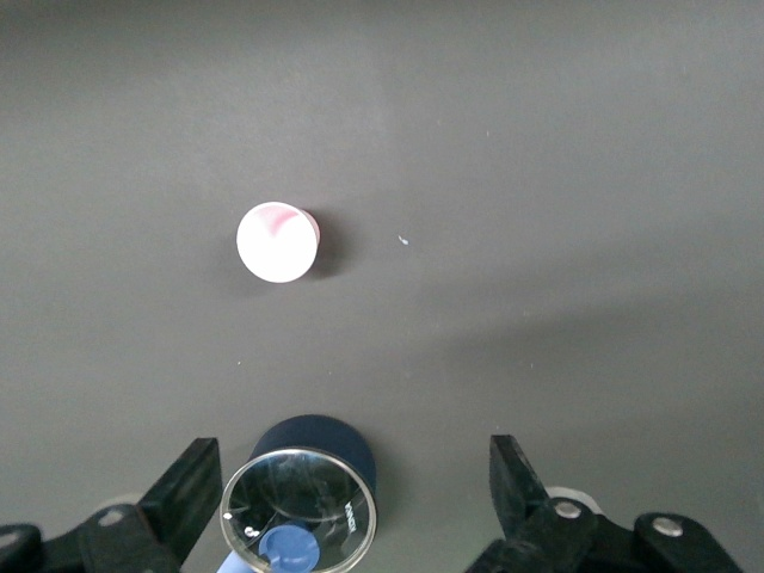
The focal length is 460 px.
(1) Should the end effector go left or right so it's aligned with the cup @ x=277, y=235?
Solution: left
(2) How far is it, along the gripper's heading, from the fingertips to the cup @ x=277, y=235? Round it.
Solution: about 31 cm
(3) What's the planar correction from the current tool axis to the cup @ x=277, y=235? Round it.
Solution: 10 cm to the left, then 9 cm up
